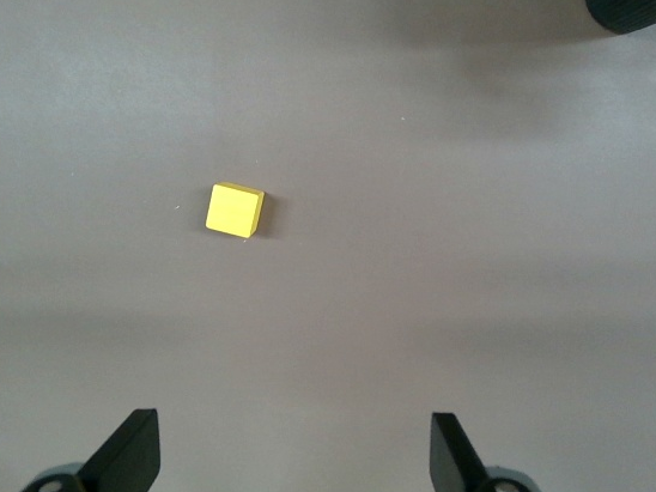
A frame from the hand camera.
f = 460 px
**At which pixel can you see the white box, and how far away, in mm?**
No white box visible.

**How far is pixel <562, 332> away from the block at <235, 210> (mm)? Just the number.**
423

